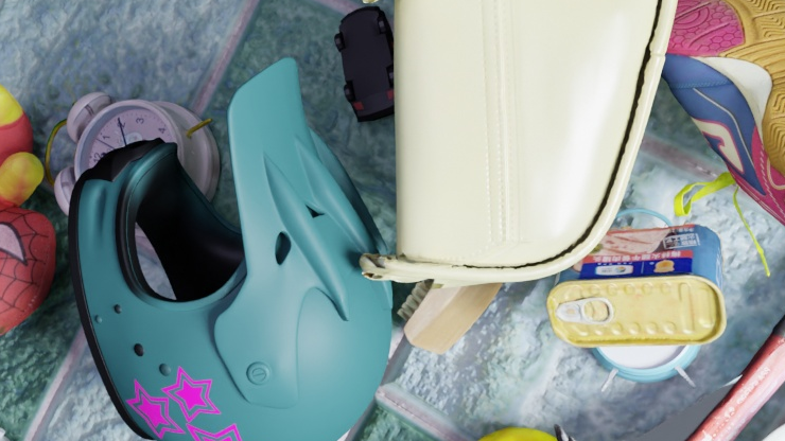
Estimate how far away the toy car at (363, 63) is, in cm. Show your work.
Edge pixels: (358, 8), (378, 119)
True size ≈ 8.6 cm
Apparent size = √((378 - 358)² + (119 - 8)²) = 113 px
Focal length ≈ 970 px
Distance = focal length × true size / apparent size = 970 × 8.6 / 113 = 73.8 cm
